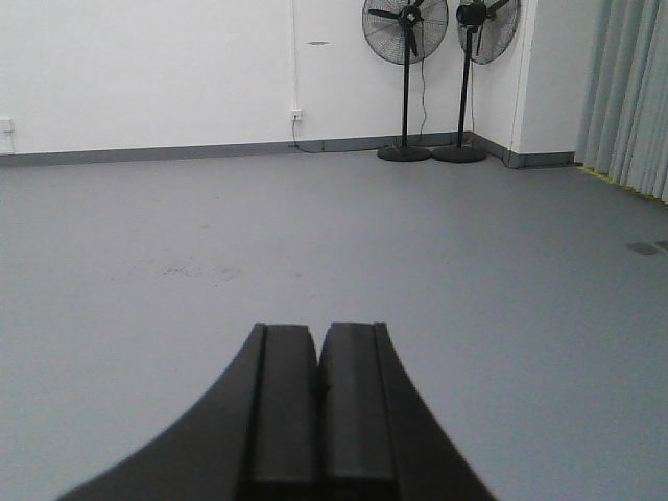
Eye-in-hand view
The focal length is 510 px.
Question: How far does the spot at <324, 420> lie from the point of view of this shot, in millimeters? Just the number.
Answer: 99

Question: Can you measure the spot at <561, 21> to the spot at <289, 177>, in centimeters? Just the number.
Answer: 184.3

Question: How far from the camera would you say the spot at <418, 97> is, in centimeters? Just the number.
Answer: 376.7

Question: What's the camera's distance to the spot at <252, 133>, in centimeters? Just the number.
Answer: 376.9

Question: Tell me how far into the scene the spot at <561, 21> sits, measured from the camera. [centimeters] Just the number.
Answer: 300.4

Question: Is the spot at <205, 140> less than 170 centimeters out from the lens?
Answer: nope

